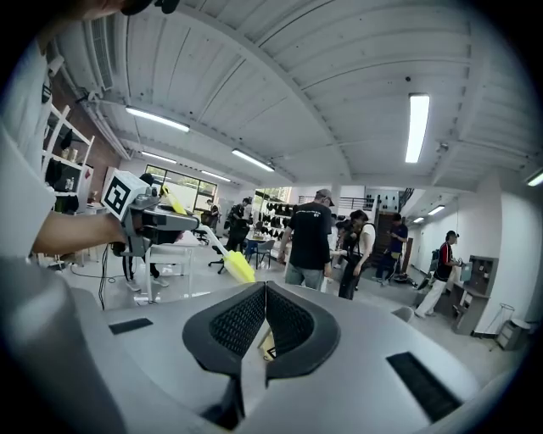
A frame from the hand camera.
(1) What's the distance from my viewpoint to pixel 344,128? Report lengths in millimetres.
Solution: 1652 mm.
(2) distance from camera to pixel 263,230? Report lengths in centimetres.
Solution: 439.9 cm.
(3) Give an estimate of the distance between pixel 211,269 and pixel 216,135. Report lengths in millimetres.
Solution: 2839 mm.
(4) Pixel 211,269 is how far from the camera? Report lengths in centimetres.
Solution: 239.5 cm.
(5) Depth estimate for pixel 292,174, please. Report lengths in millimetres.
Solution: 4083 mm.
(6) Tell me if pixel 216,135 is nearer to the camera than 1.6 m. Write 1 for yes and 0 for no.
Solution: 0
